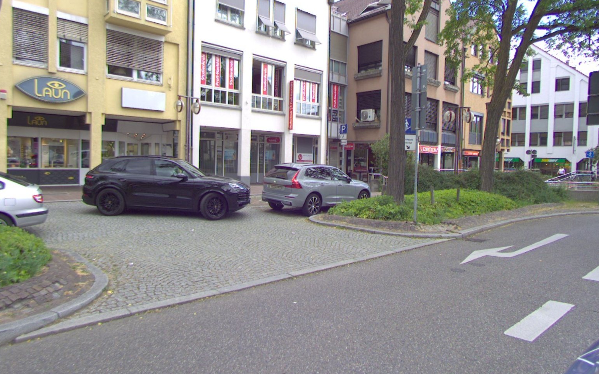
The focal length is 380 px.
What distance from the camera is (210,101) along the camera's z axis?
19253 millimetres

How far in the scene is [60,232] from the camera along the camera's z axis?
27.0ft

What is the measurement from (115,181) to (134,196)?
25.0 inches

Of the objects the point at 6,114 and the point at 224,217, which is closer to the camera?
the point at 224,217

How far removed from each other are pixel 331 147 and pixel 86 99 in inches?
711

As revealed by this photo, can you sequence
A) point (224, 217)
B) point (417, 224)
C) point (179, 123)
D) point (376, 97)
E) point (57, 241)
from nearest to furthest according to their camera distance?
point (57, 241) → point (417, 224) → point (224, 217) → point (179, 123) → point (376, 97)

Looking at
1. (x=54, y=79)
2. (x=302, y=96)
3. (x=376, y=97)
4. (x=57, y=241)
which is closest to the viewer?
(x=57, y=241)

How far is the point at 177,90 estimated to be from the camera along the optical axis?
17.9 m

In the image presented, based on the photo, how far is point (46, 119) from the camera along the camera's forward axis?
16.2 m

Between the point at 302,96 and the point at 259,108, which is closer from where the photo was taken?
the point at 259,108

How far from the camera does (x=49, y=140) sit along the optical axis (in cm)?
1895

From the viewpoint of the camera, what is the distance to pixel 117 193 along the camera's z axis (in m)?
10.6

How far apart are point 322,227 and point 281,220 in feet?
4.98

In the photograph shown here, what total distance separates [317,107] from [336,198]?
13.2m

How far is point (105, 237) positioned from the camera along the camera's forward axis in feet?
26.6

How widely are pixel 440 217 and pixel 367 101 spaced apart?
21.9 meters

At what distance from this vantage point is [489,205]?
12.6m

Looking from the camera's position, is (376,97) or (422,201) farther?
(376,97)

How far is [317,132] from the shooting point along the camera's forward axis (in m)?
24.6

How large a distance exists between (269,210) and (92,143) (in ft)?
27.0

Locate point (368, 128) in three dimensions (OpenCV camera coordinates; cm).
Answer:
(481, -397, 2702)

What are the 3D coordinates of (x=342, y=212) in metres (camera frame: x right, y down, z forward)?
(1.22, 0.70, 11.09)

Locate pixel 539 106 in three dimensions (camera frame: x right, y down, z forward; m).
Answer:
(32.59, -10.55, 53.55)
